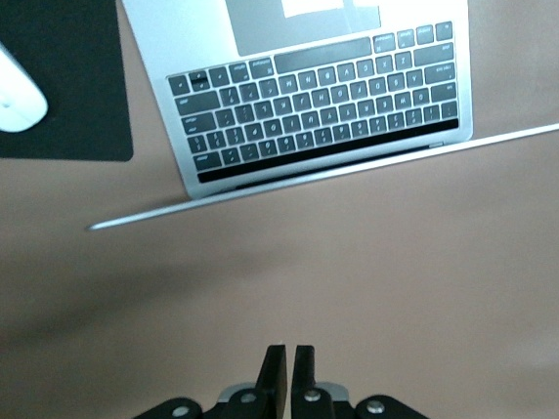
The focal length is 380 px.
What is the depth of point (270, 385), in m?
0.128
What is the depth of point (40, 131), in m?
0.352
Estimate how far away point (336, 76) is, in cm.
36.0
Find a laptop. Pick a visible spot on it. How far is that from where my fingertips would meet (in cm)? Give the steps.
Where the fingertips would meet: at (292, 368), depth ~ 16.4 cm
Laptop: at (280, 83), depth ~ 35.6 cm
Ahead = object depth - fingertip depth = 35.6 - 16.4 = 19.2 cm
Right of the fingertips ~ -2.2 cm
Down from the fingertips ~ -19.6 cm
Straight-line distance = sqrt(ahead**2 + right**2 + down**2) = sqrt(19.2**2 + (-2.2)**2 + (-19.6)**2) = 27.5 cm
